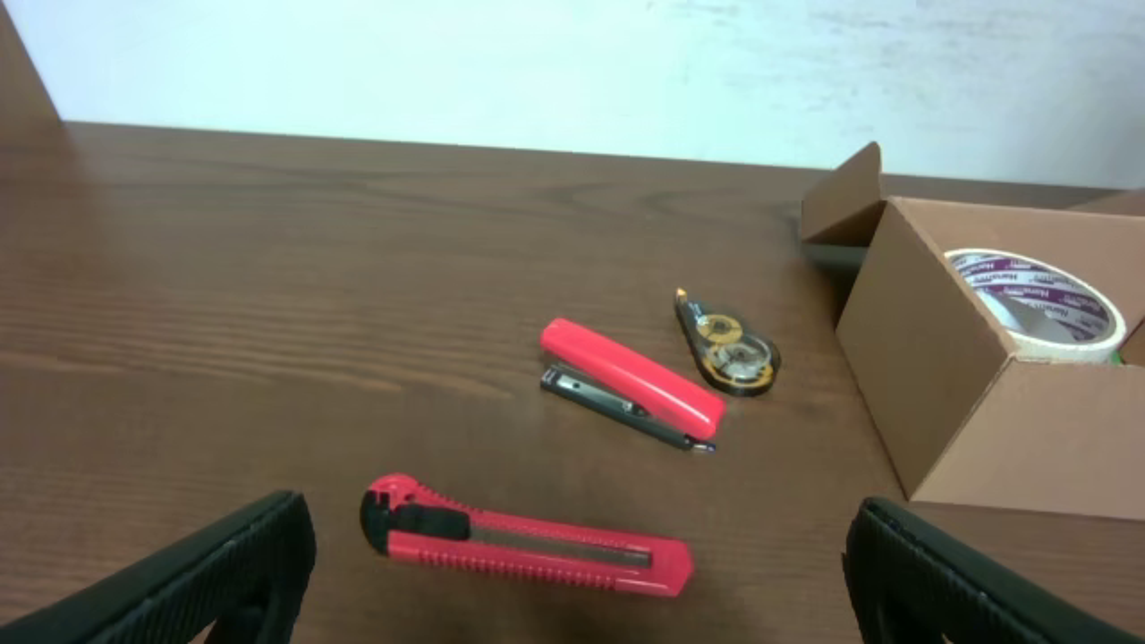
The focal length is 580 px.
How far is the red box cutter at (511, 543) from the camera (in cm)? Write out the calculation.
Physical span ≈ 14.0 cm
Opposite edges: (362, 508), (683, 585)
Span in the image = √((683 - 362)² + (585 - 508)²) = 330 px
Distance = focal length · physical span / span in the image = 580 · 14.0 / 330 = 24.6 cm
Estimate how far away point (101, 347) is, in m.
0.34
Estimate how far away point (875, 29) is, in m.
0.52
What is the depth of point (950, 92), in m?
0.55
